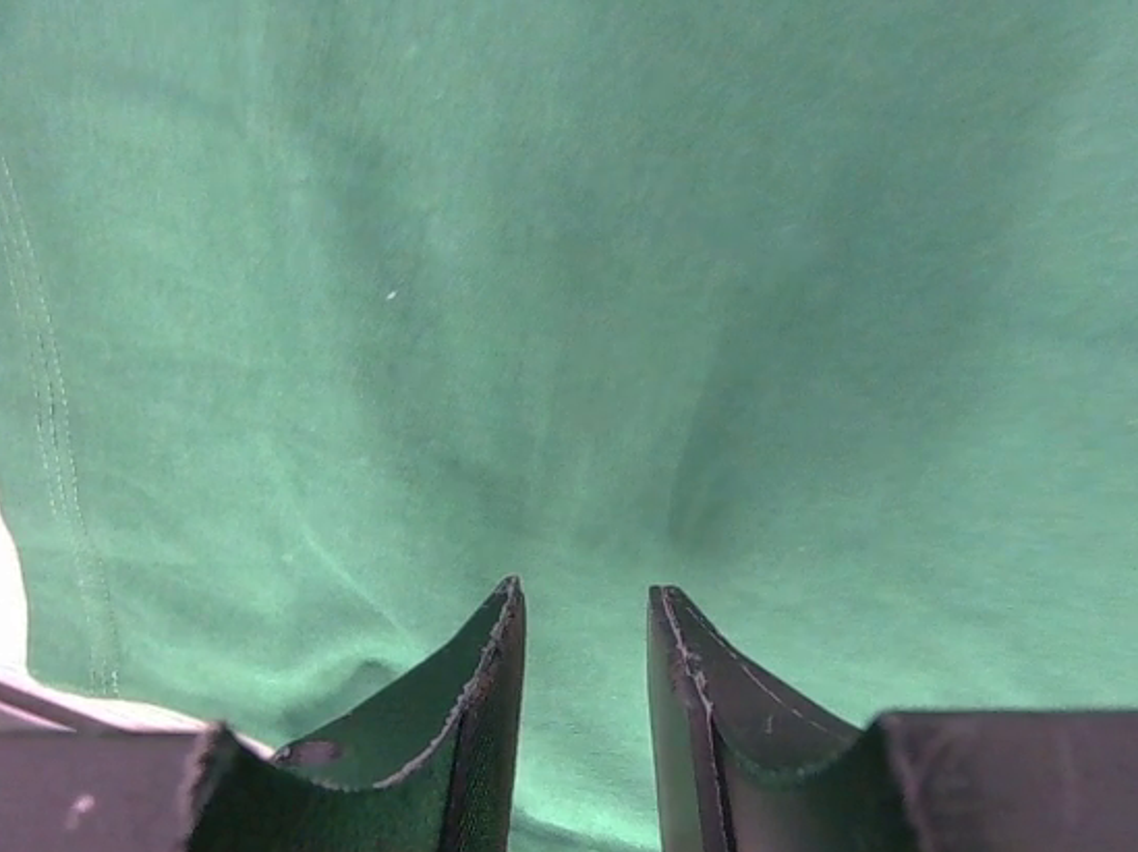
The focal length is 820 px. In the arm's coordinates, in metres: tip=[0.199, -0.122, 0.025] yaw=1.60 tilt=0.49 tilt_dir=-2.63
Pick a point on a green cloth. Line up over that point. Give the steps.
Green cloth: pixel (844, 320)
Going straight down, the gripper lands at: (609, 563)
Offset right in the picture: about 0.039 m
Offset up in the picture: about 0.051 m
Picture right, in the arm's axes = (cos(yaw), sin(yaw)) = (cos(1.60), sin(1.60)) = (-0.029, 1.000)
Picture up, in the arm's axes = (-sin(yaw), cos(yaw)) = (-1.000, -0.029)
Move = offset right * picture right + offset up * picture up = 0.039 * (-0.029, 1.000) + 0.051 * (-1.000, -0.029) = (-0.052, 0.038) m
New position = tip + move = (0.199, -0.122) + (-0.052, 0.038) = (0.147, -0.084) m
Length of the move = sqrt((-0.052)^2 + 0.038^2) = 0.064 m
Lined up to begin with (within 0.02 m)? 0.064 >= 0.02, so no
